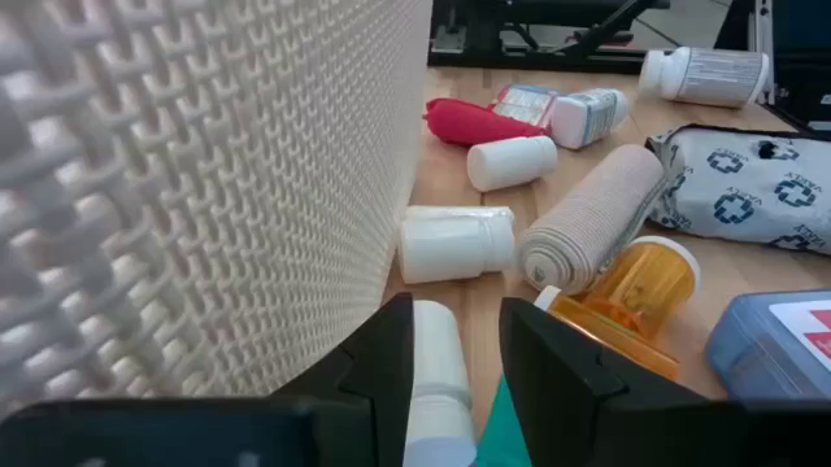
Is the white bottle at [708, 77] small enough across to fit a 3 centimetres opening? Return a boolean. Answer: False
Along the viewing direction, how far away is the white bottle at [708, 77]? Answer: Roughly 48.6 centimetres
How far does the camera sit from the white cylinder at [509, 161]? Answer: Roughly 33.0 centimetres
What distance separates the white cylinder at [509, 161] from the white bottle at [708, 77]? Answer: Roughly 33.4 centimetres
